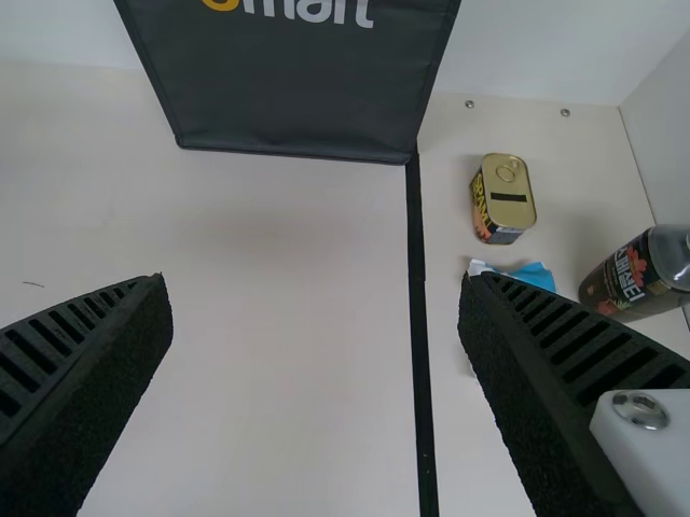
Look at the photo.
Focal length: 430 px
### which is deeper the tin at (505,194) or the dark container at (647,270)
tin

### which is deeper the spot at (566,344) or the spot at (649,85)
spot at (649,85)

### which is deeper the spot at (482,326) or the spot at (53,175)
spot at (53,175)

